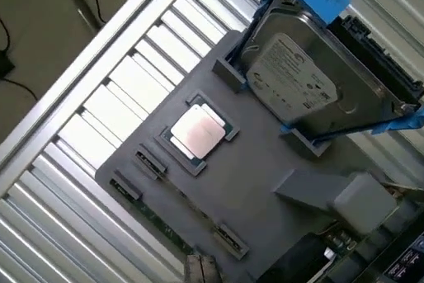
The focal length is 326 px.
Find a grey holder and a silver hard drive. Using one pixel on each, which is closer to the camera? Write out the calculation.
Grey holder: at (257, 177), depth ≈ 32.6 cm
Silver hard drive: at (315, 70), depth ≈ 20.6 cm
Compare the depths: 20.6 < 32.6
Closer to the camera: silver hard drive
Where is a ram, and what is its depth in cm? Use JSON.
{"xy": [163, 225], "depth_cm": 31.9}
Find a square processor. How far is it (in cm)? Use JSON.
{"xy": [197, 131], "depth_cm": 31.1}
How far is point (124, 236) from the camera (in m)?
0.339
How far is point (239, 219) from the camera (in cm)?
32.7
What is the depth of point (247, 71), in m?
0.285
